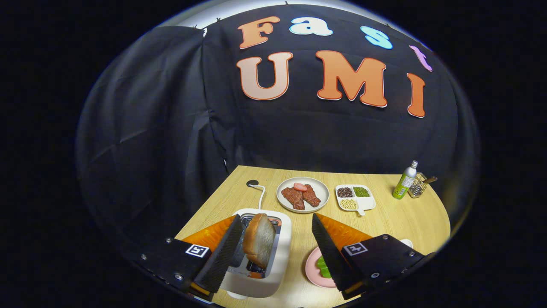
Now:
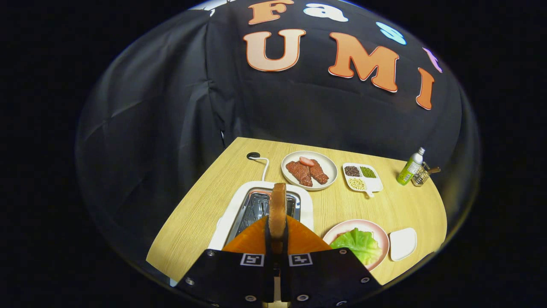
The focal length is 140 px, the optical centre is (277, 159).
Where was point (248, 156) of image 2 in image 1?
[248, 184]
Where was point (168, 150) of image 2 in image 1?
[175, 176]
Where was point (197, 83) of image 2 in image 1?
[198, 112]
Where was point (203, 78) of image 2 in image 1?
[203, 107]
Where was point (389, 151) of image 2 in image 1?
[386, 166]
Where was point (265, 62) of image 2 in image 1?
[258, 90]
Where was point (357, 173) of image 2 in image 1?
[350, 194]
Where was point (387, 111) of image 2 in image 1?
[379, 128]
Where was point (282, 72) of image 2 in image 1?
[275, 101]
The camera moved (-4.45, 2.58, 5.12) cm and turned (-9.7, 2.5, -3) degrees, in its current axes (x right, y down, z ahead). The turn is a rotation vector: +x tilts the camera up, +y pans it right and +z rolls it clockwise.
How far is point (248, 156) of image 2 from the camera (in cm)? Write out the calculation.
In image 1: (248, 184)
Lens distortion: small
Corrected for the turn = (248, 184) rotated by (9.7, -2.5, 3) degrees = (241, 158)
Disparity in x = 241 − 248 = -7 px, too small to triangulate
Estimated depth ≈ 54.4 cm
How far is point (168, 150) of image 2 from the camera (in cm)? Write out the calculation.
In image 1: (175, 176)
Lens distortion: too large to triangulate
Estimated depth ≈ 56.2 cm
